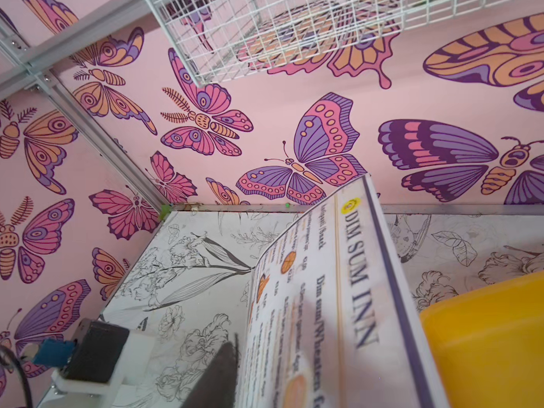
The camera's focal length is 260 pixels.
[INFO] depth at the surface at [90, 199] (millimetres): 662
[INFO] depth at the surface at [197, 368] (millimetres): 425
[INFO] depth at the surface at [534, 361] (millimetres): 260
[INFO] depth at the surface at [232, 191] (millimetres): 658
